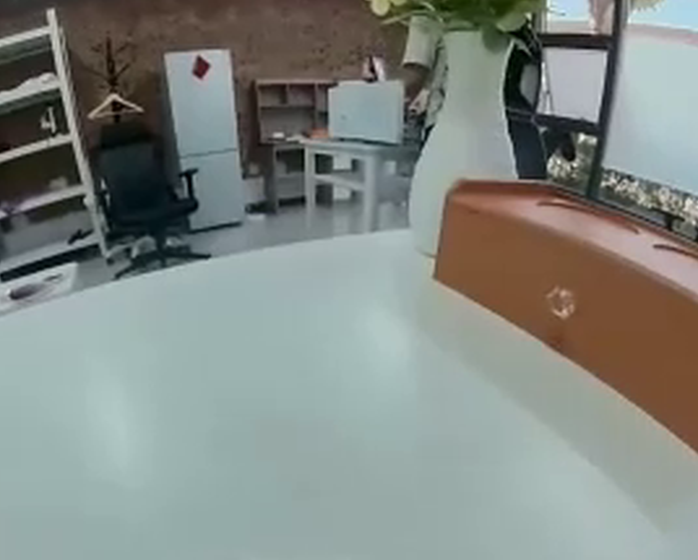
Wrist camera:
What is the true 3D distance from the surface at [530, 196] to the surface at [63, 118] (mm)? 3629 mm
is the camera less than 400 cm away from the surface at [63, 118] yep
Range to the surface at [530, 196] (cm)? 35 cm
